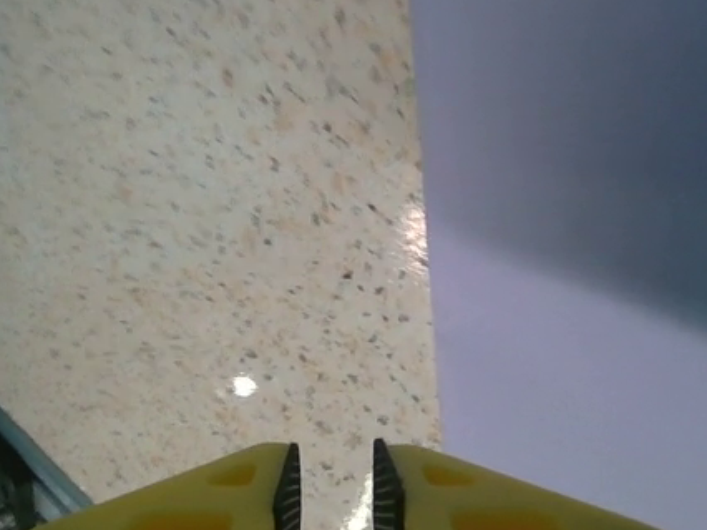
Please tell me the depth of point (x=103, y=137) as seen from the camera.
7.9 in.
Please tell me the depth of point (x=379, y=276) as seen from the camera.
5.9 in.
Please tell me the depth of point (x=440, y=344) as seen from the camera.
5.8 in.
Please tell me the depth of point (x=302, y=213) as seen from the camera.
6.2 in.
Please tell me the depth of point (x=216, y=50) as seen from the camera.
6.2 in.
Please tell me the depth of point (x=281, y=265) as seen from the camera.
6.7 in.
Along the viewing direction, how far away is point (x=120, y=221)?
8.2 in.
